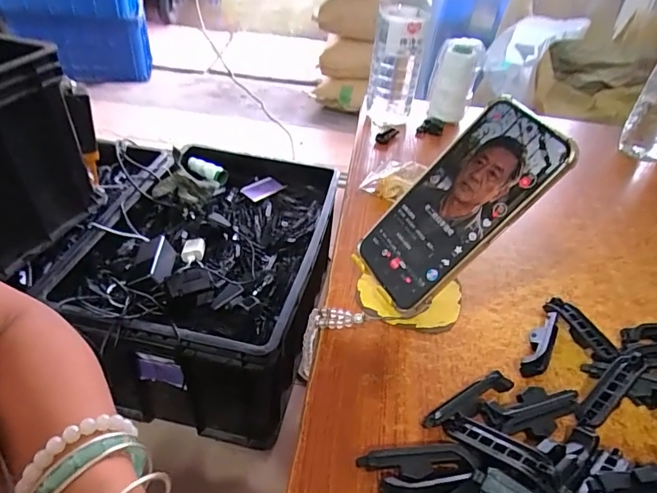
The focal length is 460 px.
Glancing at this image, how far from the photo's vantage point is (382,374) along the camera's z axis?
0.343 meters

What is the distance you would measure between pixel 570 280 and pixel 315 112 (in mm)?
1907

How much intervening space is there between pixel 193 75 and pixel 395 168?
215.8 centimetres

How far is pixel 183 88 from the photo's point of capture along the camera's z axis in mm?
2319

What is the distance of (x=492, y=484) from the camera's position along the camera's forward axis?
10.17 inches

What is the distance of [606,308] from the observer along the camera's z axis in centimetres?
42.4

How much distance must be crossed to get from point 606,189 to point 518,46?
2.227ft

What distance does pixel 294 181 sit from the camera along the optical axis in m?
1.187

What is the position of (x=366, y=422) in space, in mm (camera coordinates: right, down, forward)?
(26, 121, 312)

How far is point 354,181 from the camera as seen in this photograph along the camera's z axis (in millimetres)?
551

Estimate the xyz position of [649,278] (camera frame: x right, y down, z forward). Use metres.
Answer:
(0.331, 0.033, 0.470)

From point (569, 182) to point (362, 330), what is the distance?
1.298 ft

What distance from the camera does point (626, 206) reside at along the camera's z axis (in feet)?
1.996

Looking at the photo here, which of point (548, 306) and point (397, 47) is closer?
point (548, 306)

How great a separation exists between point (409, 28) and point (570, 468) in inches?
21.71

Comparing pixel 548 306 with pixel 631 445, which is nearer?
pixel 631 445

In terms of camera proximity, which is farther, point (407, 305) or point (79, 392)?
point (407, 305)

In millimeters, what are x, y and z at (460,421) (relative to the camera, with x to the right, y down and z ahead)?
(89, 118, 307)

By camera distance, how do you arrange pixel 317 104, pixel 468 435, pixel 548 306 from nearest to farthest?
pixel 468 435 → pixel 548 306 → pixel 317 104

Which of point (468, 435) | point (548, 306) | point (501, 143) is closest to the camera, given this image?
point (468, 435)

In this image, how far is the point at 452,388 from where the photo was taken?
0.339 m

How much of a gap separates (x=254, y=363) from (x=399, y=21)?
542 millimetres

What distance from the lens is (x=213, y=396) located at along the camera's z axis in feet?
2.681
